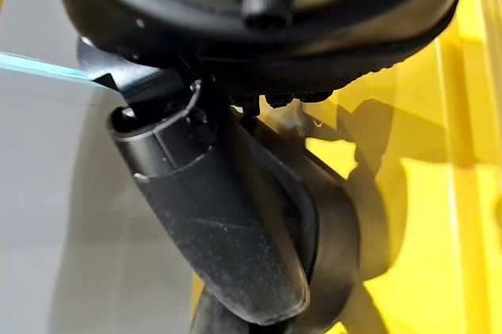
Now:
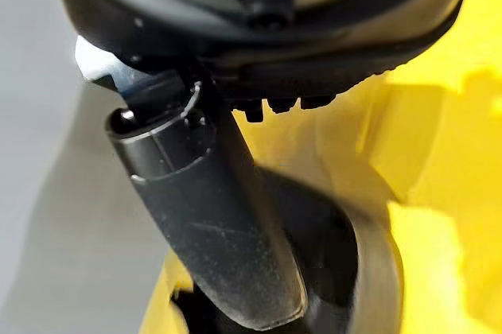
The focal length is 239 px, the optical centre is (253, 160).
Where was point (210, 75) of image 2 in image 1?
on the gripper
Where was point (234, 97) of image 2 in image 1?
on the gripper
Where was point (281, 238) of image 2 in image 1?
on the gripper
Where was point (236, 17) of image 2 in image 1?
on the gripper
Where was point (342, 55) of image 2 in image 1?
on the gripper
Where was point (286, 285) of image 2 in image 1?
on the gripper
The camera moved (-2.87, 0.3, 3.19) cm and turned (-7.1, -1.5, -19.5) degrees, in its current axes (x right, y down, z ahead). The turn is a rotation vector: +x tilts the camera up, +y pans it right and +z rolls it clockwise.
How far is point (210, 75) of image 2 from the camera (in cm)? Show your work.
Match in image 1: it moves with the camera, so can't triangulate
Depth ≈ 5.9 cm
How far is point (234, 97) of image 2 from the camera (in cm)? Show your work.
Match in image 1: it moves with the camera, so can't triangulate
Depth ≈ 7.2 cm
